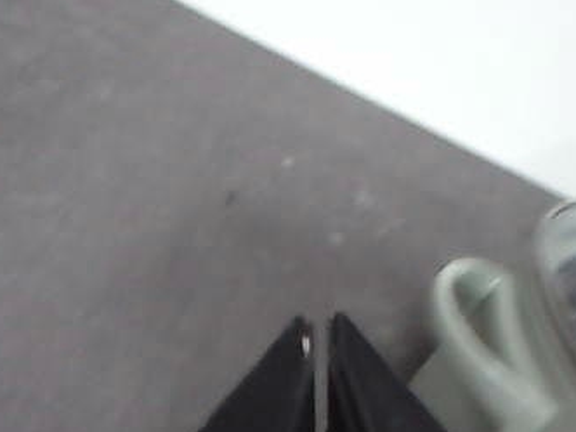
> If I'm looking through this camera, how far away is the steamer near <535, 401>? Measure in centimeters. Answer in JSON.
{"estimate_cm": 26.9}
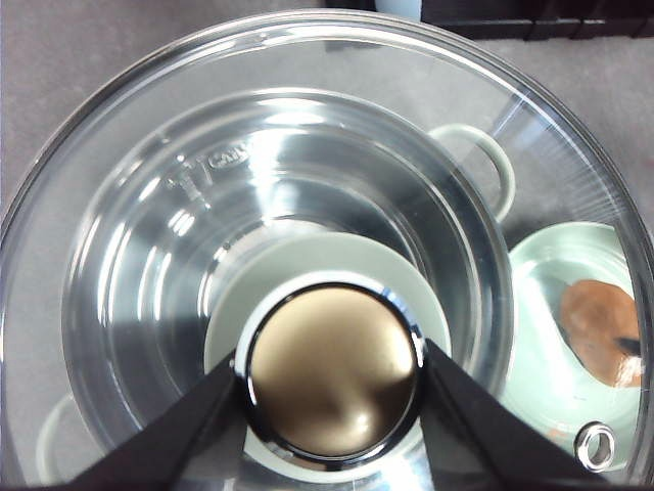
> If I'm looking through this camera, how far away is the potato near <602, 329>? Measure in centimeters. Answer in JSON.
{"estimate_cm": 38.7}
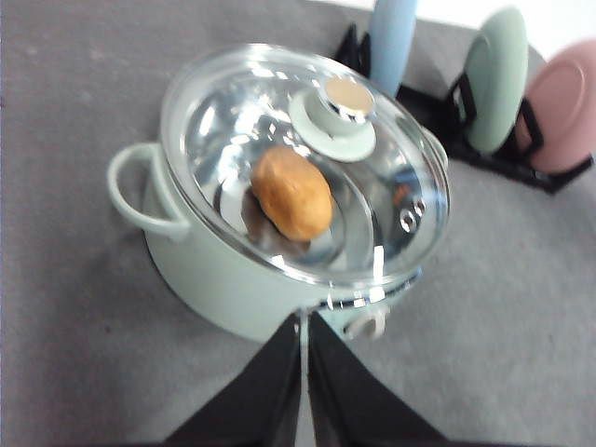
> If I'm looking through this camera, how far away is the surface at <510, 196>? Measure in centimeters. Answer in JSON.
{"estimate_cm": 65.9}
